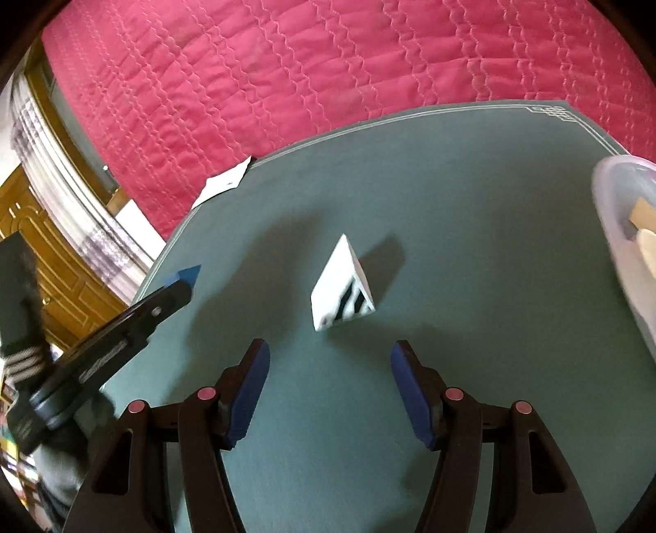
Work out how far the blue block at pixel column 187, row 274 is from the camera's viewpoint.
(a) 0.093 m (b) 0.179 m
(b) 0.179 m
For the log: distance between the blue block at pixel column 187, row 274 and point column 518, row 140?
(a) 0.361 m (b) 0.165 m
(a) 0.361 m
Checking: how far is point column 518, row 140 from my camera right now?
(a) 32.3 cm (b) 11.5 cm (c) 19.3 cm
(c) 19.3 cm
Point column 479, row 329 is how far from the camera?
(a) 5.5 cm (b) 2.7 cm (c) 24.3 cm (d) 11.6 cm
(d) 11.6 cm
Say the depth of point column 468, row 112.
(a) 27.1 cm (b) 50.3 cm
(a) 27.1 cm
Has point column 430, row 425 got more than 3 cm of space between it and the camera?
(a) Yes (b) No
(a) Yes
